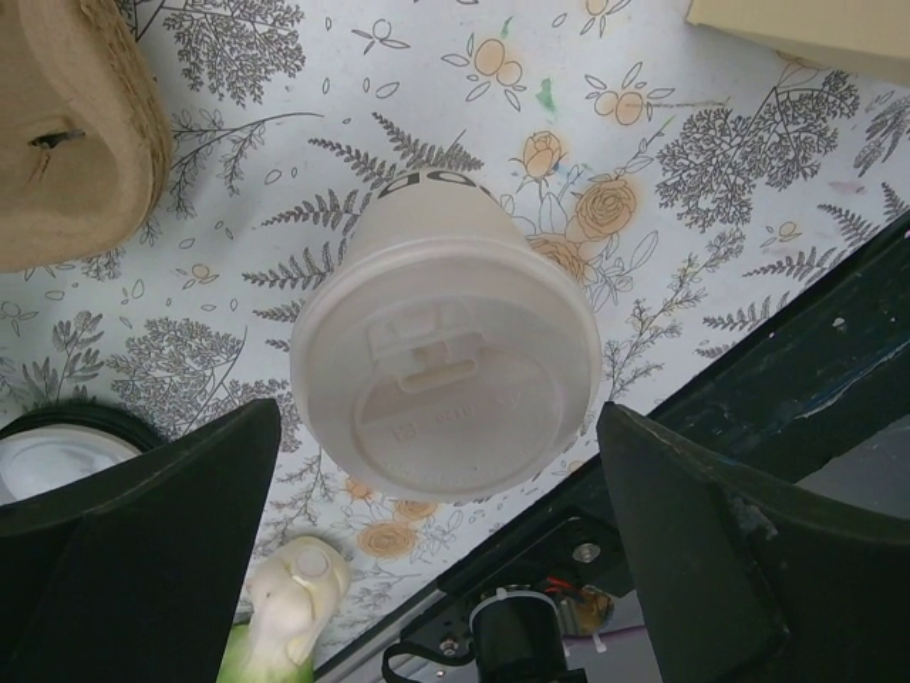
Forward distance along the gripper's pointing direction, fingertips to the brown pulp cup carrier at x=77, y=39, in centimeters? 7.3 cm
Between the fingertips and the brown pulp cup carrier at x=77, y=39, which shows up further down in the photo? the fingertips
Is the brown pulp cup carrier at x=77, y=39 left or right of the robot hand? left
